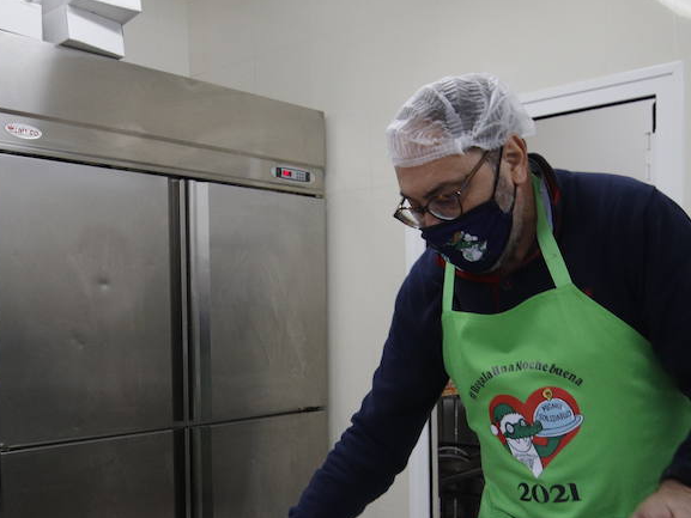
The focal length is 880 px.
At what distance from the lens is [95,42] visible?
10.3ft

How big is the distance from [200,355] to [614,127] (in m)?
1.86

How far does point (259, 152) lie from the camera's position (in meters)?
3.78

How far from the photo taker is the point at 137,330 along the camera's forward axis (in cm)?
322

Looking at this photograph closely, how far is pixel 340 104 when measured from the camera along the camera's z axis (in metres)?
4.06

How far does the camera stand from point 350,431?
1.65 meters

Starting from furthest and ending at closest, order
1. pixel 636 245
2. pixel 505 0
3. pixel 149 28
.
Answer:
pixel 149 28, pixel 505 0, pixel 636 245

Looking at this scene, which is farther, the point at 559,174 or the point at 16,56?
the point at 16,56

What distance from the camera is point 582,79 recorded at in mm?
3289

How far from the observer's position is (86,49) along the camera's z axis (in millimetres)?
3147

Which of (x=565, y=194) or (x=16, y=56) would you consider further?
(x=16, y=56)

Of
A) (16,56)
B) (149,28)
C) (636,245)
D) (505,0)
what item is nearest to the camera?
(636,245)

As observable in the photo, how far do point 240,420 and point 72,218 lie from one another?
3.64 feet

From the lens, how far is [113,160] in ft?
10.5

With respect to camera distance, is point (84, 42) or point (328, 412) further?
point (328, 412)

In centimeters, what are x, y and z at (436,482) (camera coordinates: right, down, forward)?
(38, 95, 368)

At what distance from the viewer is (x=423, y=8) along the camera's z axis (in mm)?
3780

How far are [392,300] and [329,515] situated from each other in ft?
7.59

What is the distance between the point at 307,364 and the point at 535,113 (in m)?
1.42

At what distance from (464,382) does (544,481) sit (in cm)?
22

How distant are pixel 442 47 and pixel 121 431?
1.98 m

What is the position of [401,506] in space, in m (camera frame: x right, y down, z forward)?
(0.24, 1.07, 3.71)

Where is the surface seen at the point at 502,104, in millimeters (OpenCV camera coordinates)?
(266, -259, 1585)
